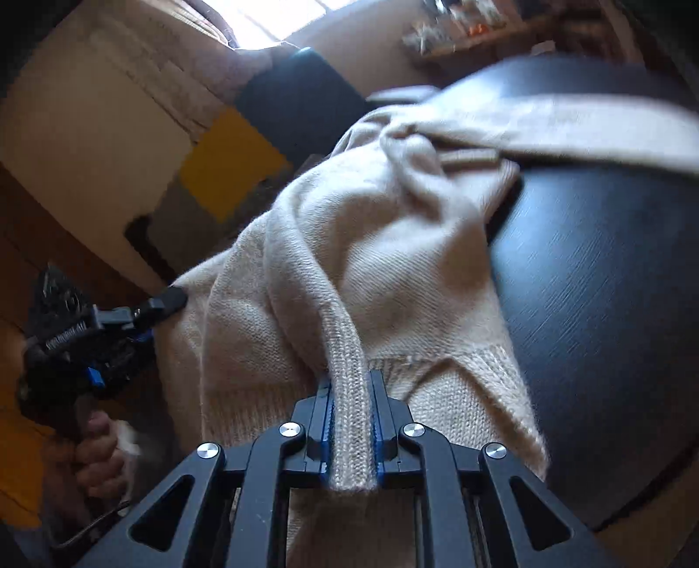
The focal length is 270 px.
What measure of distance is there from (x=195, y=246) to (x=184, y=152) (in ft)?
1.548

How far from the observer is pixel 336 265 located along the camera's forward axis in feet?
0.478

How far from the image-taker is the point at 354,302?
5.22 inches

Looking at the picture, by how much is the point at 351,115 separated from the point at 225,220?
23.53 inches

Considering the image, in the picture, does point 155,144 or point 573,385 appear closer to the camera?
point 573,385

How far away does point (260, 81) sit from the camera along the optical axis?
0.693 m

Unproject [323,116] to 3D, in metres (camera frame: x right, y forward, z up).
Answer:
(-0.089, 0.775, 0.656)

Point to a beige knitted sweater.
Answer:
[371, 244]

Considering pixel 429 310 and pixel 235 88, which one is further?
pixel 235 88

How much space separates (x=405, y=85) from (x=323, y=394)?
134.6cm

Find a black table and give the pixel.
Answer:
[589, 284]

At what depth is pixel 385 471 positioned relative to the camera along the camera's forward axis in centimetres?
6.2

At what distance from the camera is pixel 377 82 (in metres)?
0.905

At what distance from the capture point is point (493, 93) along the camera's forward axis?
0.241 metres

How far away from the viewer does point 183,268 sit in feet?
3.570

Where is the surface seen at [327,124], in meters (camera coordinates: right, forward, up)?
(-0.077, 0.789, 0.627)

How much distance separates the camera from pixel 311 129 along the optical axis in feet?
2.612

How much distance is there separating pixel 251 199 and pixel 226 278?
821mm

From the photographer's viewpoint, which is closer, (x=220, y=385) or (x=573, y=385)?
(x=573, y=385)
